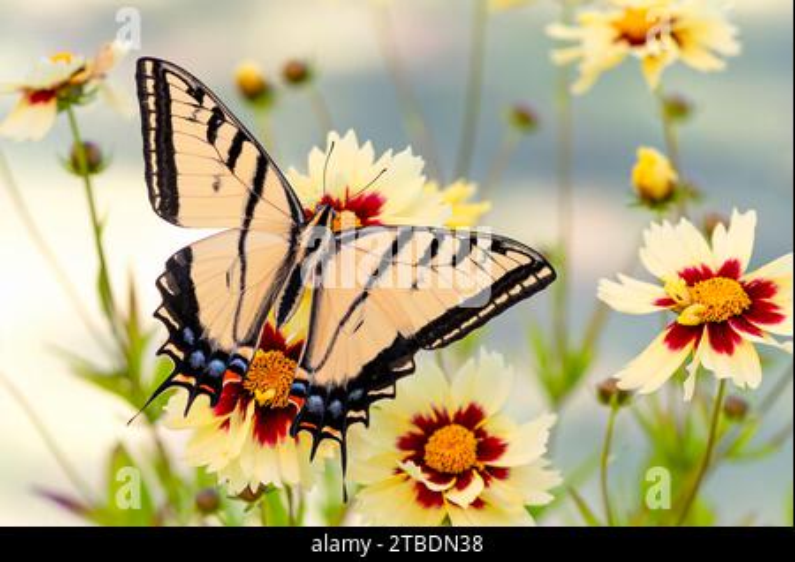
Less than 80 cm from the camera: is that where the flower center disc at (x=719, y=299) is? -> Yes.
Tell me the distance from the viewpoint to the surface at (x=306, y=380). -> 32.9 cm.
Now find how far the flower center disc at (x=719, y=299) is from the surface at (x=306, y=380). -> 8.0 cm.
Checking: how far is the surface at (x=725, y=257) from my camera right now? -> 35.6 cm.
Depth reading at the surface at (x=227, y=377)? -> 33.6 cm.
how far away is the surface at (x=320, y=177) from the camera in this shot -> 34.9 cm.
